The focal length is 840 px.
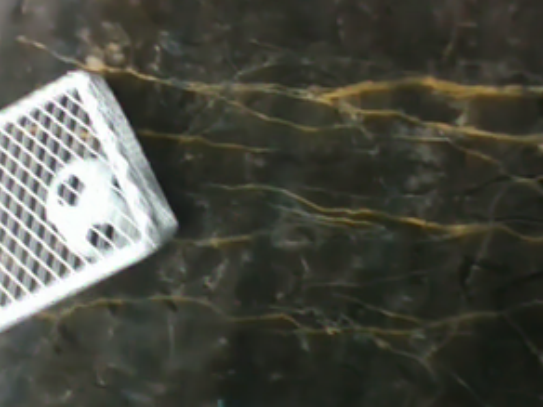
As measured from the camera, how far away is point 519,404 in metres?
0.30

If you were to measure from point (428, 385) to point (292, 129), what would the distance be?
0.10 meters

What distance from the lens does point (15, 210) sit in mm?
285

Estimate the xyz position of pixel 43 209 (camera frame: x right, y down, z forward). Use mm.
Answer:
(-78, 2, 283)

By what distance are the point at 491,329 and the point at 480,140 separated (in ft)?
0.21

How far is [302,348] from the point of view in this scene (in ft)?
0.97

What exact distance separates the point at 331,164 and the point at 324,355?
0.217ft

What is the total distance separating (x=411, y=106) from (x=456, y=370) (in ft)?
0.30

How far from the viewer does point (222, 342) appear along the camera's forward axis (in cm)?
29.4

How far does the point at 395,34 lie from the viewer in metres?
0.29

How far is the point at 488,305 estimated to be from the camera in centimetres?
29.4

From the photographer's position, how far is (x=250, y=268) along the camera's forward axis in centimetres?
29.3

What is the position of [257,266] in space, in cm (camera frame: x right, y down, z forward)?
(-0.5, 2.2, 29.3)

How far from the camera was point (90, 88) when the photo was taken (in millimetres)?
267

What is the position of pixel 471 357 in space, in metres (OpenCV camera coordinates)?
(0.067, 0.052, 0.295)

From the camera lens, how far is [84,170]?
279 millimetres

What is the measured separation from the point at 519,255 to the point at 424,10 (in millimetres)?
88

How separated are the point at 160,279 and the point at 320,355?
0.06 metres
